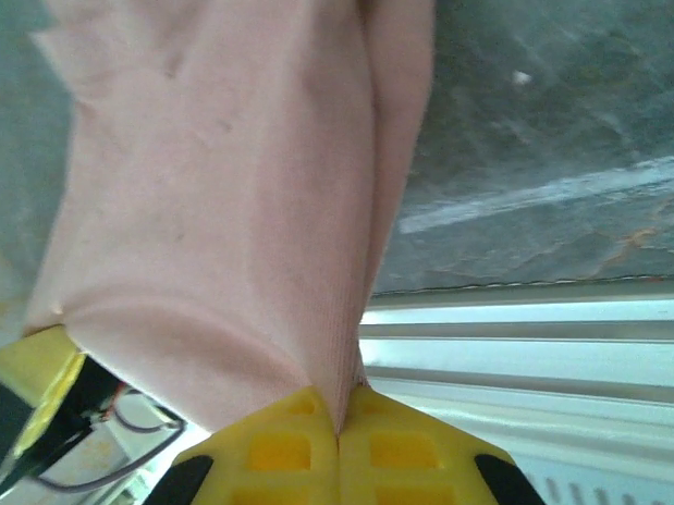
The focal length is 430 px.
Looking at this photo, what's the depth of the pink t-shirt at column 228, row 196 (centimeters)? 19.8
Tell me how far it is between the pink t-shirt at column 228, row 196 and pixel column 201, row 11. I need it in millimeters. 80
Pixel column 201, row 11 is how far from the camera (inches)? 7.2
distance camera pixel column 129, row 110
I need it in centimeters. 23.7
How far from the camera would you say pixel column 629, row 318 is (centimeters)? 14.9
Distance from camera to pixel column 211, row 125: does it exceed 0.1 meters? yes
